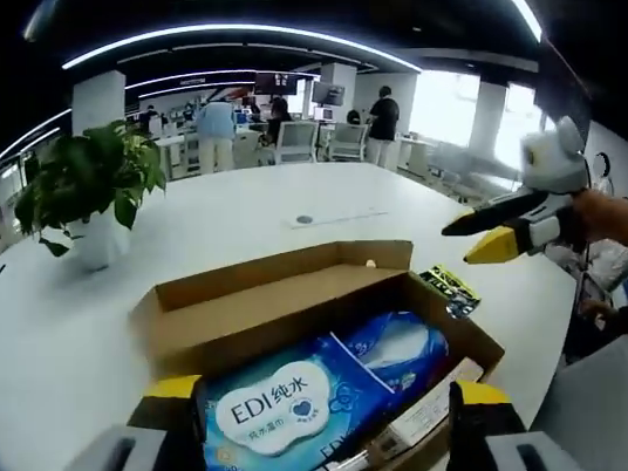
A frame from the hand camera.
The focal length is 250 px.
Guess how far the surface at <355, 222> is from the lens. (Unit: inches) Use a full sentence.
Relative to the camera, the surface at <355, 222> sits at a depth of 23.8 in.

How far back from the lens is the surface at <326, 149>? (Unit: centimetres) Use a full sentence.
The distance from the camera to the surface at <326, 149> is 328.2 cm.

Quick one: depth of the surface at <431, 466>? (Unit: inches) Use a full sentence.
The z-distance from the camera to the surface at <431, 466> is 5.4 in.

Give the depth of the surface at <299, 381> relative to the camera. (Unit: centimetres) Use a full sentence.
In this image, the depth of the surface at <299, 381> is roughly 19.5 cm.

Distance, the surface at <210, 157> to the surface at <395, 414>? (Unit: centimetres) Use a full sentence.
distance from the surface at <210, 157> to the surface at <395, 414> is roughly 249.3 cm

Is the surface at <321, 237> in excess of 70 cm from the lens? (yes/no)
no

